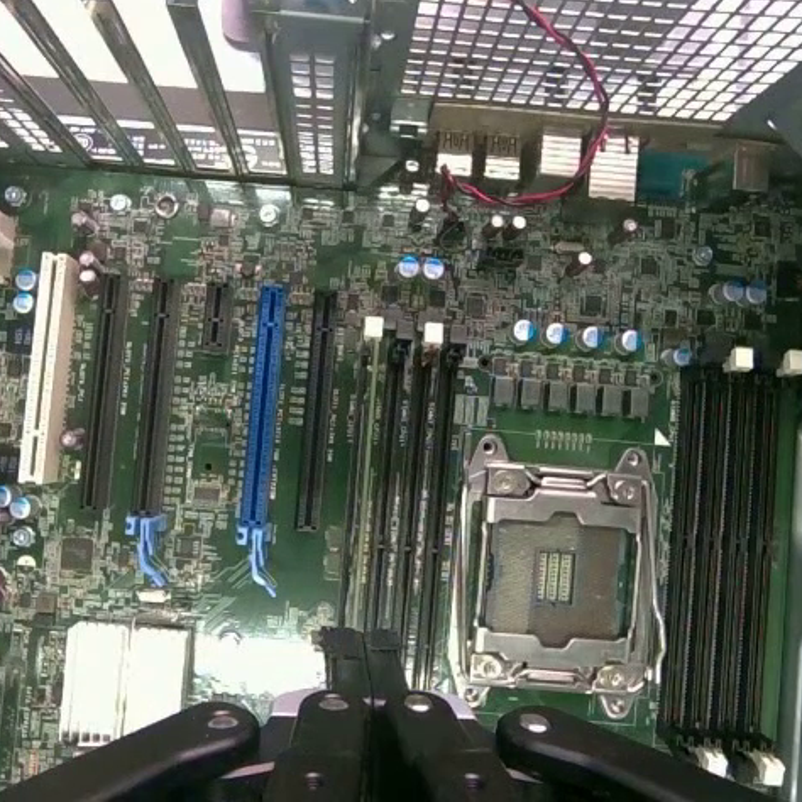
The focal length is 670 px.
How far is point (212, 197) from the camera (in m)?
0.262
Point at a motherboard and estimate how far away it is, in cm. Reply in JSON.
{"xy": [274, 417], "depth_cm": 25.5}
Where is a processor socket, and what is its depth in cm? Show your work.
Position in the image: (554, 581)
Opposite edges: (550, 690), (571, 467)
Size in pixels = sqrt((571 - 550)^2 + (690 - 467)^2) = 224 px
True size ≈ 8.4 cm
Depth = focal length * true size / size in pixels = 670 * 8.4 / 224 = 25.1 cm
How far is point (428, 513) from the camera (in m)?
0.254
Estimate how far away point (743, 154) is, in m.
0.238
